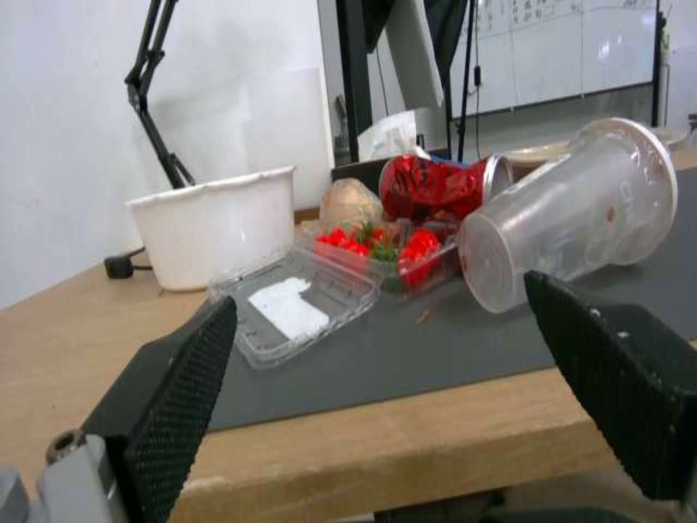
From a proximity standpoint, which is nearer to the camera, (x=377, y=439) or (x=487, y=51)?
(x=377, y=439)

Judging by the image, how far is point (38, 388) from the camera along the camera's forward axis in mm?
278

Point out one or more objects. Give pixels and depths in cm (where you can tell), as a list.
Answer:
- white bowl (218, 224): 39.8 cm
- tipped clear plastic cup (573, 211)
- crushed red can (436, 184): 34.7 cm

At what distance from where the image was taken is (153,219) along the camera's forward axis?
0.394 meters

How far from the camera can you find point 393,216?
1.295ft

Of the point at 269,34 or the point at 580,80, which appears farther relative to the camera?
the point at 580,80

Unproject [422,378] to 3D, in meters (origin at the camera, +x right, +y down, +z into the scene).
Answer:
(0.040, 0.047, 0.200)

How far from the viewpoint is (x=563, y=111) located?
287.5 centimetres

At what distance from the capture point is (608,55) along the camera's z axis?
2461 millimetres

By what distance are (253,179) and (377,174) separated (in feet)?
1.030

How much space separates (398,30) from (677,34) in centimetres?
246.1

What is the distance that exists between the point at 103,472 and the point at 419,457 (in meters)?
0.122

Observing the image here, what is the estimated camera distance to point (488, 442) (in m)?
0.153

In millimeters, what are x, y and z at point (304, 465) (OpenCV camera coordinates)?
(-21, 66, 158)

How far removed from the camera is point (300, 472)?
15.4 centimetres

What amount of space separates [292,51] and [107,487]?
2.492 feet

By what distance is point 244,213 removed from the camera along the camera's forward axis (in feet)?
1.342

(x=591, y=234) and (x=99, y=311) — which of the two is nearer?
(x=591, y=234)
